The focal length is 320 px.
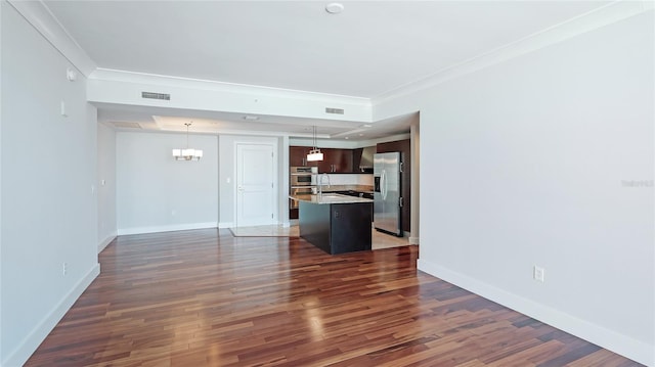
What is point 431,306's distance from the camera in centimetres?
325

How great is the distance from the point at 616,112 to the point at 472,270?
2024mm

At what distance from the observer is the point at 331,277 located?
414cm

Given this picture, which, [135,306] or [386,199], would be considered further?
[386,199]

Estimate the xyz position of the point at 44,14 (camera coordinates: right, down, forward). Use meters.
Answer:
(-2.15, -1.28, 2.46)

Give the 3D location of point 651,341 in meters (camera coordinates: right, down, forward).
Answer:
(2.27, 1.11, 2.27)

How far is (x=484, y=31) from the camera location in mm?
2807

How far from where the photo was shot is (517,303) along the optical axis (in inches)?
124

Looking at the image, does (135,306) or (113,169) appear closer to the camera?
(135,306)

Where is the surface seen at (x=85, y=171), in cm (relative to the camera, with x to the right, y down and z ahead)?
(-276, -14, 369)

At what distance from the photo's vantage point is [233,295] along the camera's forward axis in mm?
3531

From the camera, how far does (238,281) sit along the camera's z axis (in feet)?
13.1

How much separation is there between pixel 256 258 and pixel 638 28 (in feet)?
16.1

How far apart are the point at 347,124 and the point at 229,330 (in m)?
3.87

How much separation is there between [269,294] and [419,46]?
9.86ft

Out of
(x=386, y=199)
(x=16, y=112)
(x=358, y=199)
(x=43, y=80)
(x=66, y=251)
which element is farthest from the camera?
(x=386, y=199)

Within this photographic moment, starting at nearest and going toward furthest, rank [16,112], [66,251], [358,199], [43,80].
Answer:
[16,112], [43,80], [66,251], [358,199]

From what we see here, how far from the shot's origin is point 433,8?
2.42 m

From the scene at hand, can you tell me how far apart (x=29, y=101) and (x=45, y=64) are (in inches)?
19.3

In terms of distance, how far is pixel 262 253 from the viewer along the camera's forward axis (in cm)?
541

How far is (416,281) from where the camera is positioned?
3979 mm

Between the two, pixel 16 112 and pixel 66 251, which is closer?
pixel 16 112

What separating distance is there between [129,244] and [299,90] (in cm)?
435
